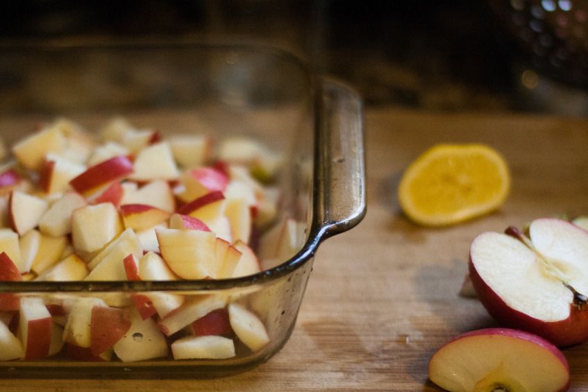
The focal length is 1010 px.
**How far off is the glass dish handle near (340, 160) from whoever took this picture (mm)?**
roughly 531 mm

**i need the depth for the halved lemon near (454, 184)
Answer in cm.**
roughly 60.4 cm

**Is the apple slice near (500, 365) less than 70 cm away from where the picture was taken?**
yes

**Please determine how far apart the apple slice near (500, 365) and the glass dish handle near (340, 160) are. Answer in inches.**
roughly 5.3 in

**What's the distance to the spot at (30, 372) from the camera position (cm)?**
roughly 50.4 cm

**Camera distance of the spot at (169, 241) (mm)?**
roughly 489 mm

